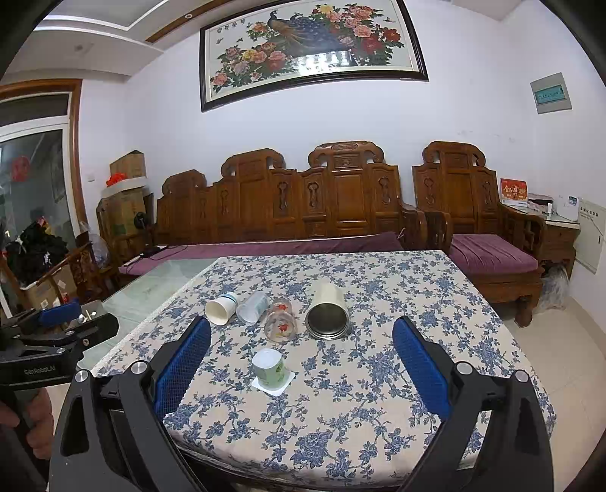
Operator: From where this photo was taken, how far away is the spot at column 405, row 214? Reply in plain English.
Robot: Roughly 1.212 meters.
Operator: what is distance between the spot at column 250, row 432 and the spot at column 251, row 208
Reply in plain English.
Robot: About 1.588 meters.
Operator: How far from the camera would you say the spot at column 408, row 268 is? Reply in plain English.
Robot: Roughly 0.741 meters.
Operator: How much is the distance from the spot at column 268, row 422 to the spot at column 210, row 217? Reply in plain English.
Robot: Around 1.758 meters.
